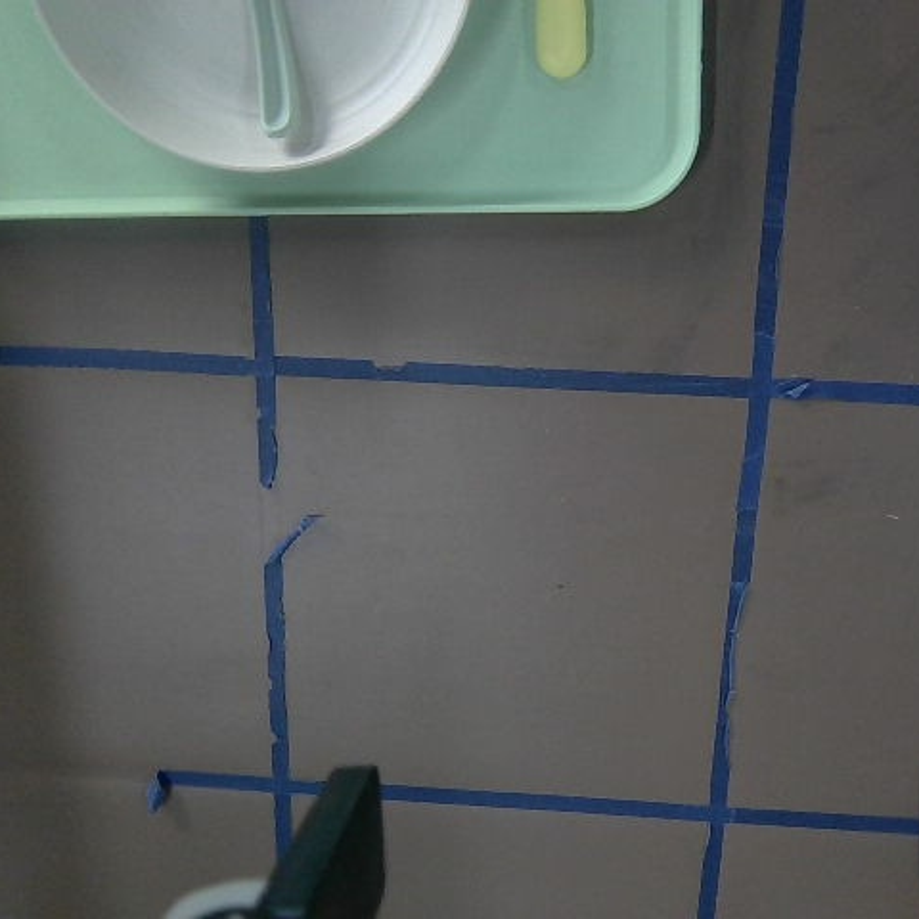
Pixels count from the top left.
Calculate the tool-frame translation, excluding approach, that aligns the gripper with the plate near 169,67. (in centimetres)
left by 19.8, then up by 20.9
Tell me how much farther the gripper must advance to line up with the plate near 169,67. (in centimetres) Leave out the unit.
25.8
